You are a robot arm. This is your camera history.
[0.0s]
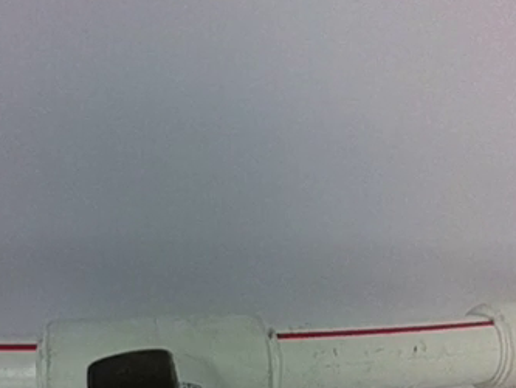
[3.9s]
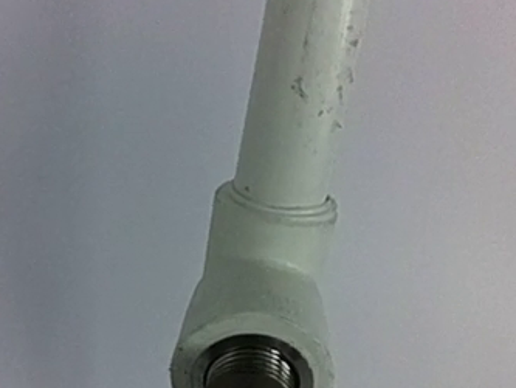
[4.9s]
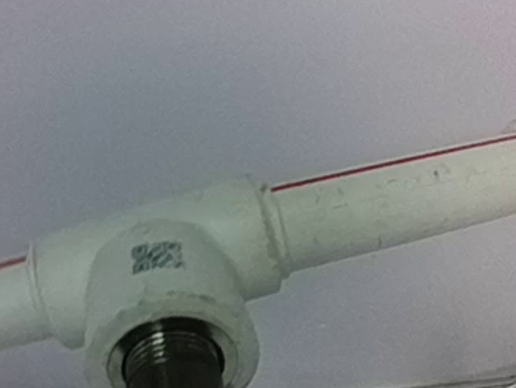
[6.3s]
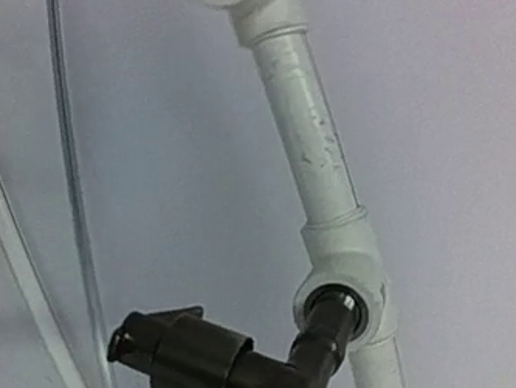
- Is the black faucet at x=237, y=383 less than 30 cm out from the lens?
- Yes
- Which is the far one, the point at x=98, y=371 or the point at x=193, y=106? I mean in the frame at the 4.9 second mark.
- The point at x=193, y=106
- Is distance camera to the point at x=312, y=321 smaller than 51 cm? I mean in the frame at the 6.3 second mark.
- Yes
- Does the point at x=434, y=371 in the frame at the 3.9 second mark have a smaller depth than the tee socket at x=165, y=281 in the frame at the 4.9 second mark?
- No
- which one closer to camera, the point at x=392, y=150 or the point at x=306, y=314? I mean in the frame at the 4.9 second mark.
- The point at x=392, y=150
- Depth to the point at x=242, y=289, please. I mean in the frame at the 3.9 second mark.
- ~12.2 cm
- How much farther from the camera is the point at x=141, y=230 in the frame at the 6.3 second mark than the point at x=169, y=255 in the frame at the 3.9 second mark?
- 21.2 cm
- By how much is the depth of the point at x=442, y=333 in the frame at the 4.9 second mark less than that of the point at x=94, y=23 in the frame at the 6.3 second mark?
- 22.2 cm
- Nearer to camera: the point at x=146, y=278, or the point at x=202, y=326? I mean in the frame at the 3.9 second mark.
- The point at x=202, y=326
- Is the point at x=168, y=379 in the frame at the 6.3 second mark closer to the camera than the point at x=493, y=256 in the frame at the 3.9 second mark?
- Yes
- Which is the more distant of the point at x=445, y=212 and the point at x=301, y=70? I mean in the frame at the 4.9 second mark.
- The point at x=301, y=70
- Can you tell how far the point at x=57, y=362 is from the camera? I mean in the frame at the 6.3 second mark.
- ~55.6 cm
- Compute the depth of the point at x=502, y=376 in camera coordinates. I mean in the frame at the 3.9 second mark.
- ~54.6 cm
